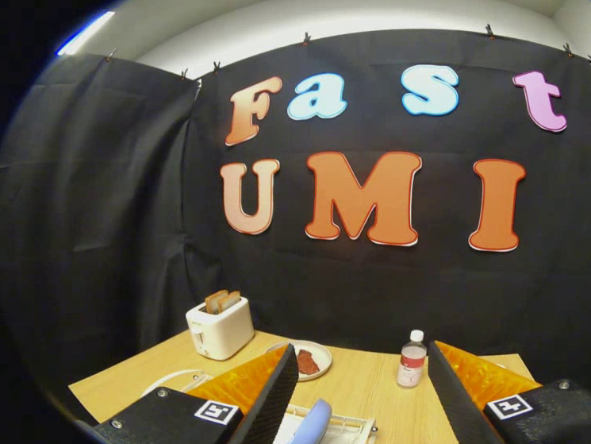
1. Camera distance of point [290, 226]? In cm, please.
82.9 centimetres
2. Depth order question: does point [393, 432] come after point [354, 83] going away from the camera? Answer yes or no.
no
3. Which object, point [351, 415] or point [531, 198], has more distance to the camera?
point [531, 198]
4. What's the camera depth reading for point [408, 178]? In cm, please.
63.9 centimetres
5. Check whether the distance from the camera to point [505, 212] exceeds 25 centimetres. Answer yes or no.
yes
